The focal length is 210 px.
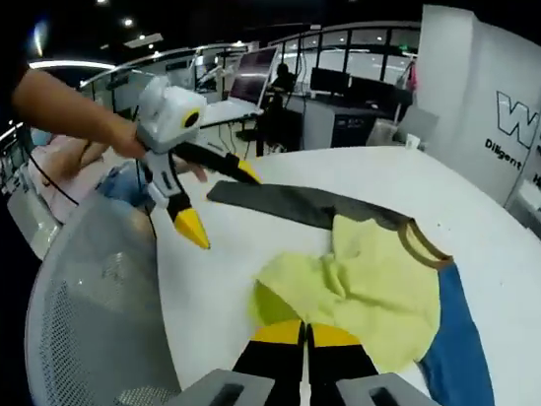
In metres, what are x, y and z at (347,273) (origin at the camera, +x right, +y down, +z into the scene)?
(0.101, 0.093, 0.252)

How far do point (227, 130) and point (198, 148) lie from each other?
143.52 inches

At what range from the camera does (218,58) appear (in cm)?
495.5

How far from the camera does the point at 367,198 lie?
1.538 ft

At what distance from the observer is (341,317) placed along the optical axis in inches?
9.03

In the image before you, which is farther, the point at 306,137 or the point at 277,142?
the point at 277,142

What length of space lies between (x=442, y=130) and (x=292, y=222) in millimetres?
2460

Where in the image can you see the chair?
(90, 314)

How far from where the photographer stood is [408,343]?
0.18 m

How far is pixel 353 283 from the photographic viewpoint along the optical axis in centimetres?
24.8

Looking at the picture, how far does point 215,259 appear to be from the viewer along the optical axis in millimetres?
320

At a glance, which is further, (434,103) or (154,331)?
(434,103)

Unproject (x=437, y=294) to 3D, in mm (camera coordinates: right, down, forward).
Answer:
(268, 143, 234)

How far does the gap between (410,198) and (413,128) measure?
1958 mm

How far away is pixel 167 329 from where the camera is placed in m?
0.22

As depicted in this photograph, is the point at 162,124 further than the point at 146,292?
No

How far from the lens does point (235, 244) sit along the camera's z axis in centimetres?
34.8

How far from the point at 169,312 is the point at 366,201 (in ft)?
1.44
